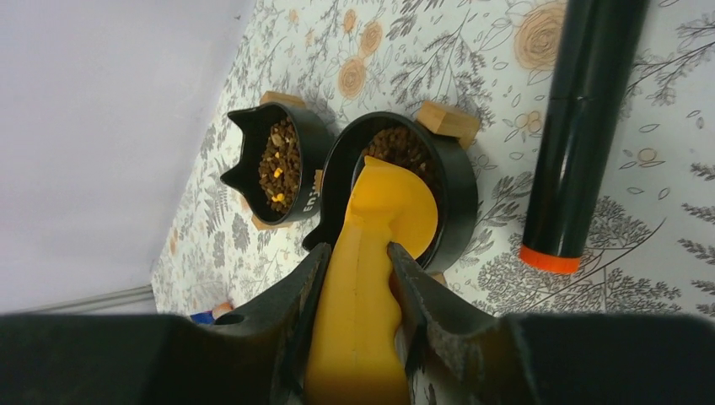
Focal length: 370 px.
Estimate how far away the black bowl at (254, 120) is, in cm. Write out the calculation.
True span: about 12.6 cm
Opposite edges: (263, 222), (284, 104)
Span in the image = sqrt((284 - 263)^2 + (222 - 104)^2) = 120 px
Distance from the camera = focal length * true span / span in the image = 370 * 12.6 / 120 = 38.9 cm
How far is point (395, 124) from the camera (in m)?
0.270
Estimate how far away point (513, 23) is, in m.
0.240
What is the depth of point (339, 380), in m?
0.074
